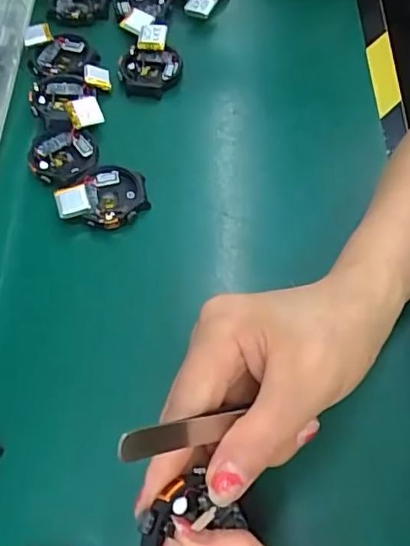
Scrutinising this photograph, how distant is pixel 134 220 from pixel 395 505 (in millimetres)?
232

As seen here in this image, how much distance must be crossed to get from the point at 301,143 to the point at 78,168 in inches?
6.48

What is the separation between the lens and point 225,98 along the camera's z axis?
0.431 meters

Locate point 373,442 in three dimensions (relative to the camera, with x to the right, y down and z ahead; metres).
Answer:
(0.089, 0.090, 0.287)

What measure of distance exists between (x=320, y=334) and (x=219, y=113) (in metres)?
0.257

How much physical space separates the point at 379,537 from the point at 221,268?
17.7 centimetres

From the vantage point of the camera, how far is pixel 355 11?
1.663ft

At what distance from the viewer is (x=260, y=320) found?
21.4 cm

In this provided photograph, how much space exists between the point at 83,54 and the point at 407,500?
40.0cm

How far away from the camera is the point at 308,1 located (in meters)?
0.504

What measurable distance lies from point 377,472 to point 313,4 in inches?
16.11

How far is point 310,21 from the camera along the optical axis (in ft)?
1.667

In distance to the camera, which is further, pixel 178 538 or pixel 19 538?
pixel 19 538

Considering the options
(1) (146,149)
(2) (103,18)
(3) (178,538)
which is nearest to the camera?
(3) (178,538)

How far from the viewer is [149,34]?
44.2 cm

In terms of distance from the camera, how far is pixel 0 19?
45.2 cm

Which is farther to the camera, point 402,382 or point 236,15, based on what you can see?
point 236,15

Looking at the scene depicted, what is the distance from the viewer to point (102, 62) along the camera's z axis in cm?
43.9

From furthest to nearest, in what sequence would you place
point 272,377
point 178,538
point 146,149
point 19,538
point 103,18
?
point 103,18
point 146,149
point 19,538
point 272,377
point 178,538

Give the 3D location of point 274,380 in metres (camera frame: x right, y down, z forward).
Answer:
(0.026, 0.040, 0.202)

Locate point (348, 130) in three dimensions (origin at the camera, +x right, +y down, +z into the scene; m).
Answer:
(0.107, -0.106, 0.419)

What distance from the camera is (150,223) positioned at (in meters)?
0.369

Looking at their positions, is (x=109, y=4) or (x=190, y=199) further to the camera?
(x=109, y=4)
